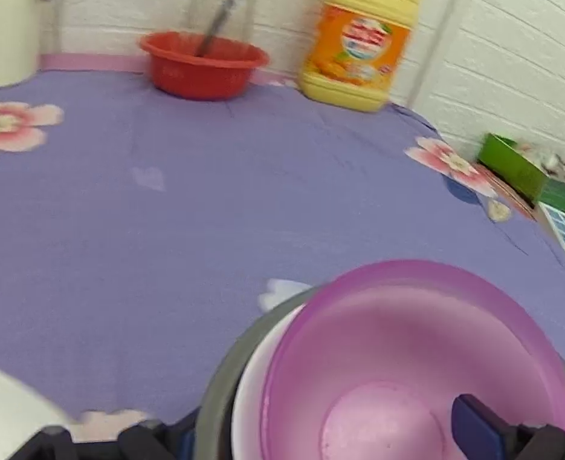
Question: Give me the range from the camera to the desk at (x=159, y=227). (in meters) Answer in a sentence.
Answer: That's 0.337 meters.

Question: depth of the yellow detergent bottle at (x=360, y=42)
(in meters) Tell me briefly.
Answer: 0.646 meters from the camera.

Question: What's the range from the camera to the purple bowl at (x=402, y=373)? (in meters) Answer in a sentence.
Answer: That's 0.154 meters.

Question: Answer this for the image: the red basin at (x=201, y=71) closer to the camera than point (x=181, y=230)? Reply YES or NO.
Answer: NO

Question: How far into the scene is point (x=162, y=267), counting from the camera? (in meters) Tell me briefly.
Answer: Maybe 0.301 meters.

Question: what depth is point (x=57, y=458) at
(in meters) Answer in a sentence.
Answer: It's about 0.077 meters away.

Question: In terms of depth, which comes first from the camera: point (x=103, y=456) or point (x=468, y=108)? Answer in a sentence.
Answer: Point (x=103, y=456) is nearer.

